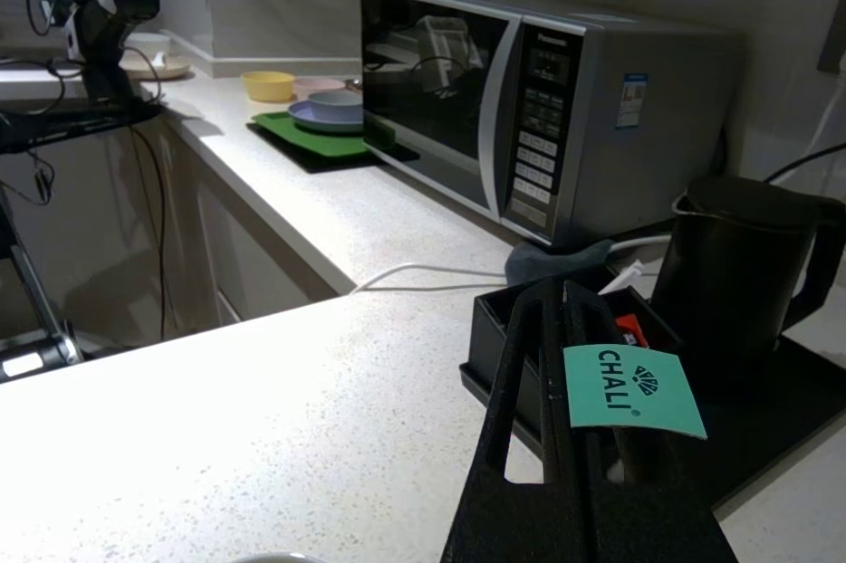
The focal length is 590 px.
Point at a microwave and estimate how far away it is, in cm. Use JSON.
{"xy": [546, 105], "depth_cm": 66.3}
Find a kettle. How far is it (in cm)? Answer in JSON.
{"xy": [747, 227], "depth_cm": 47.8}
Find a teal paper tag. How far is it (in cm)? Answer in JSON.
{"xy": [627, 381], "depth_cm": 9.5}
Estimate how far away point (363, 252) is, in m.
0.745
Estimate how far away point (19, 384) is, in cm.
47.5
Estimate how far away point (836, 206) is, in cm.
53.3
